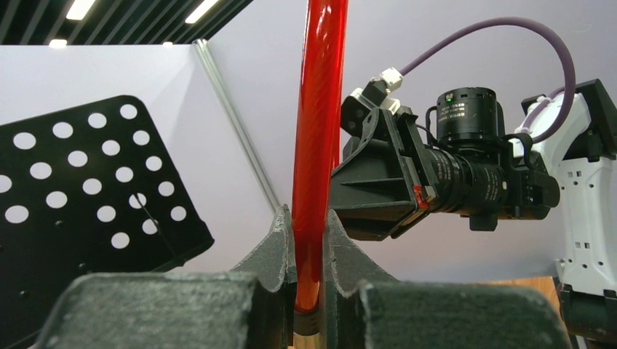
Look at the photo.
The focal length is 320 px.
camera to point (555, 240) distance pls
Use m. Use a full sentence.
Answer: Point (555, 240) sits 0.729m from the camera.
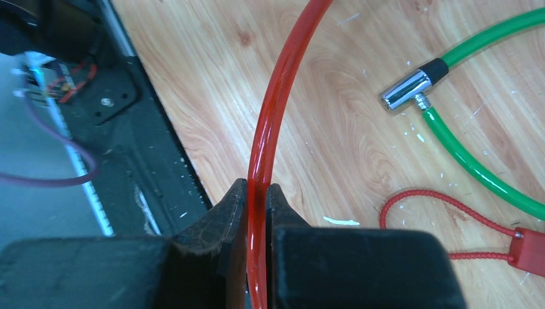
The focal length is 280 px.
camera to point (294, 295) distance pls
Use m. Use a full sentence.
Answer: Point (294, 295) sits 0.030m from the camera.
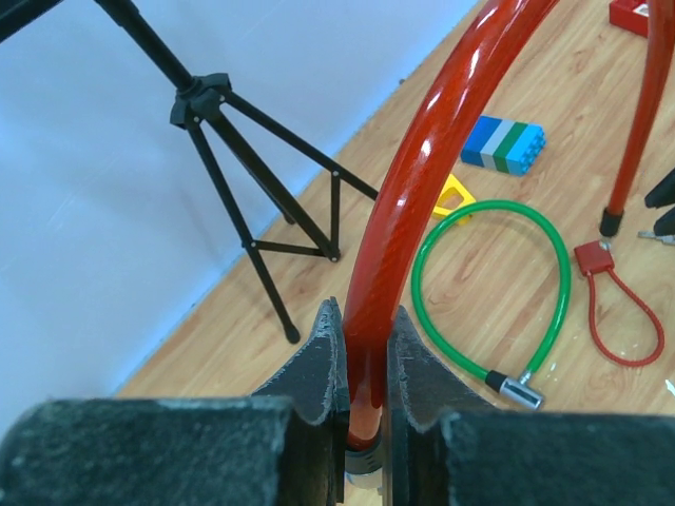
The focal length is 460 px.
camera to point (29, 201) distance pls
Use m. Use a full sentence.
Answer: Point (29, 201) sits 0.578m from the camera.
